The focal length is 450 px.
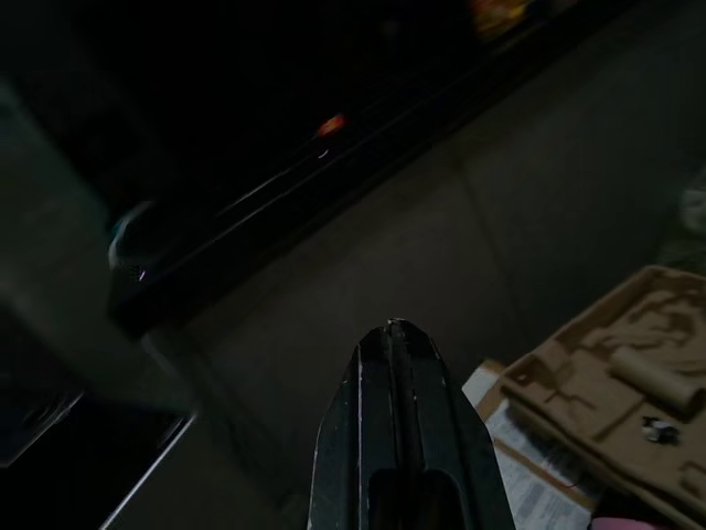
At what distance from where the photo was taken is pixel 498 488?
68 millimetres

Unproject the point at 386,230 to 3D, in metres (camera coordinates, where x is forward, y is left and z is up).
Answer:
(0.552, -0.041, 0.037)

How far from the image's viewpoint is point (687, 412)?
0.356m

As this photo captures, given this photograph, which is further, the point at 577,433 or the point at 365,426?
the point at 577,433

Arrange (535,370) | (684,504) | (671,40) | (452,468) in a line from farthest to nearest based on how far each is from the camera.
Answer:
(671,40), (535,370), (684,504), (452,468)

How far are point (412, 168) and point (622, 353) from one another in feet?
1.009

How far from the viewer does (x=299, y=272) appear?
1.637 feet

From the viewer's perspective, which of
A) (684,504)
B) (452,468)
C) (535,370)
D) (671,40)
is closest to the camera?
(452,468)

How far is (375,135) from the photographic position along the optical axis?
504 millimetres

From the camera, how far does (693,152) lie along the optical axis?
0.913m

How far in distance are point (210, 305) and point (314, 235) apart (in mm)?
136

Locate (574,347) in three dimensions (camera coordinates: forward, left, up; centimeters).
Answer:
(46.1, -23.0, -9.1)

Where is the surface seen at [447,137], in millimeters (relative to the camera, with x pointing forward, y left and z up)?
(584, -124, 162)

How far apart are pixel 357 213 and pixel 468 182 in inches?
7.39

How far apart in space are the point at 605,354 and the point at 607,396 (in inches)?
2.22

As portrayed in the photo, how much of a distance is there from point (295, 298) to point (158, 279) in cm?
15.5

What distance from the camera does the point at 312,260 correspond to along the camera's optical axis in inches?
19.88

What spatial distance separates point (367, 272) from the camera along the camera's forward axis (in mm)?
546

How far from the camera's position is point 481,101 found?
0.599 metres

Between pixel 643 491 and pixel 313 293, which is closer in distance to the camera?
pixel 643 491

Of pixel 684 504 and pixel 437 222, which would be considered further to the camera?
pixel 437 222

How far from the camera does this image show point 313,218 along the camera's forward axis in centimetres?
47.8

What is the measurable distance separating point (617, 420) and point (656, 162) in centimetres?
72.2
